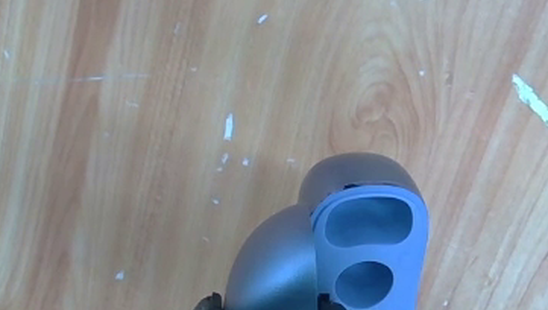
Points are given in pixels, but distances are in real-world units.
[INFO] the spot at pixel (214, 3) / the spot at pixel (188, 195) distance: 6.7 cm
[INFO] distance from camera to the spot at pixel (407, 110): 22.7 cm
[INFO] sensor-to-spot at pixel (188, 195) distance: 23.9 cm
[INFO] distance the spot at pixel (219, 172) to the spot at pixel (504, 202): 10.1 cm
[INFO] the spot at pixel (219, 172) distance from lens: 23.6 cm
